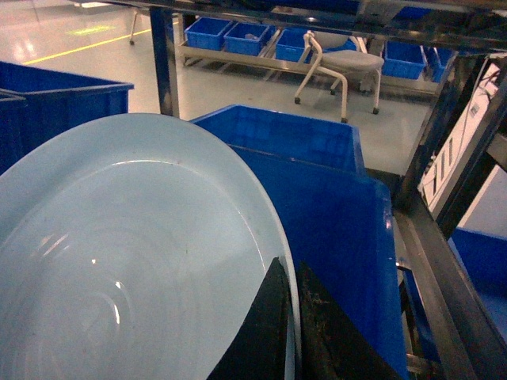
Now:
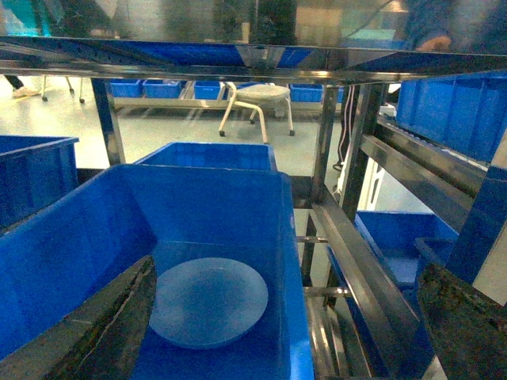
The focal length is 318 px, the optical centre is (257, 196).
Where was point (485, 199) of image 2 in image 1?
out of view
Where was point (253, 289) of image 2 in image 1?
hidden
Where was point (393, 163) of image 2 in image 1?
out of view
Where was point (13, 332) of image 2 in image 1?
out of view
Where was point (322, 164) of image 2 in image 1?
[419, 161]
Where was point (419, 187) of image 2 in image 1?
out of view
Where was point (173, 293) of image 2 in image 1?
hidden
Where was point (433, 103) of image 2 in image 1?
out of view
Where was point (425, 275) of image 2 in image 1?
on the gripper
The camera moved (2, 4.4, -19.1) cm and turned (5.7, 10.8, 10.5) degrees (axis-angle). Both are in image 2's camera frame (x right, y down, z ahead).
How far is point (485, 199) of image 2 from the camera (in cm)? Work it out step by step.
In image 1: out of view, so can't triangulate
Depth ≈ 24.1 cm
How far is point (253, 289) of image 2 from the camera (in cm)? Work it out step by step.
In image 1: hidden, so can't triangulate
Depth ≈ 50.7 cm
